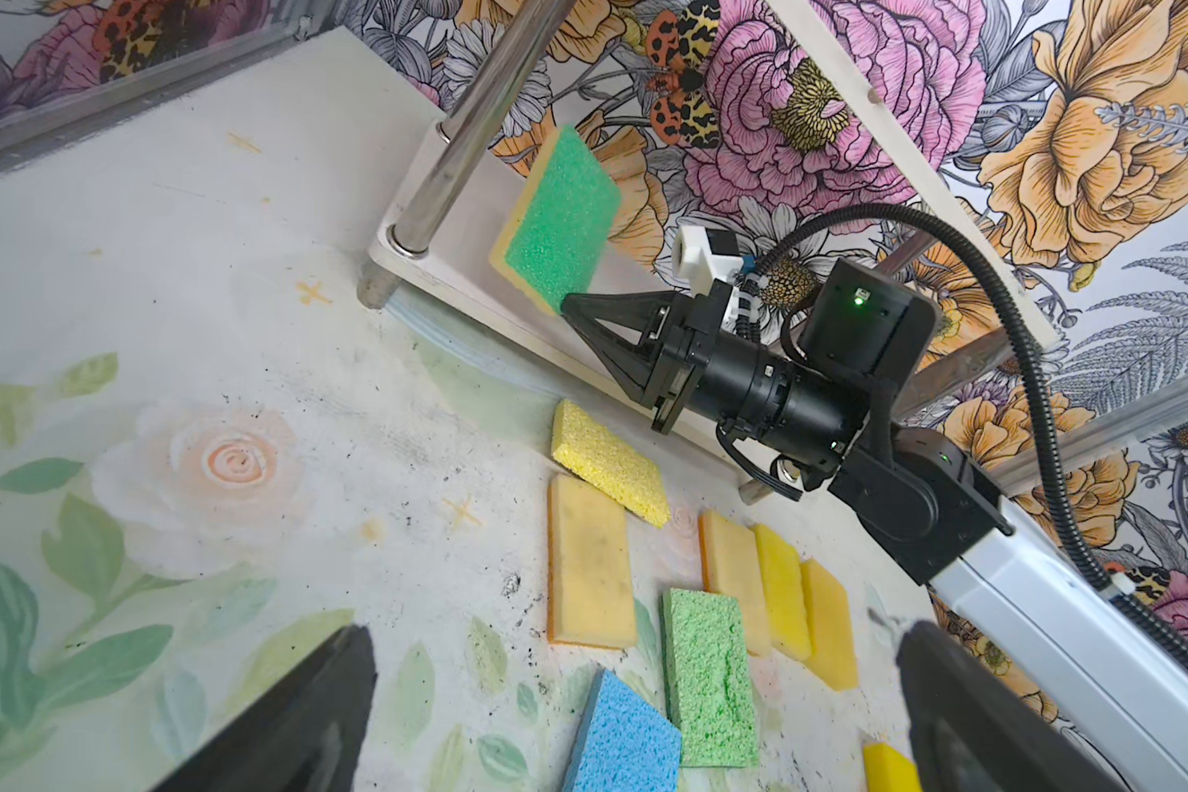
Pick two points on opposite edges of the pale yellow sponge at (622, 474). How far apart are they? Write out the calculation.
Physical span ≈ 12.8 cm
Edge pixels: (554, 423), (669, 510)
Span in pixels = √((669 - 554)² + (510 - 423)²) = 144 px
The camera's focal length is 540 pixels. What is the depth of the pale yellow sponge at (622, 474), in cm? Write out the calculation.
Depth = focal length × physical span / span in pixels = 540 × 12.8 / 144 = 48.0 cm
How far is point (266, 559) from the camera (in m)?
0.291
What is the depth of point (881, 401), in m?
0.316
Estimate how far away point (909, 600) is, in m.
0.823
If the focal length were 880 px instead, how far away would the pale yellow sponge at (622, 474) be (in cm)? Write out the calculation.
Depth = focal length × physical span / span in pixels = 880 × 12.8 / 144 = 78.2 cm
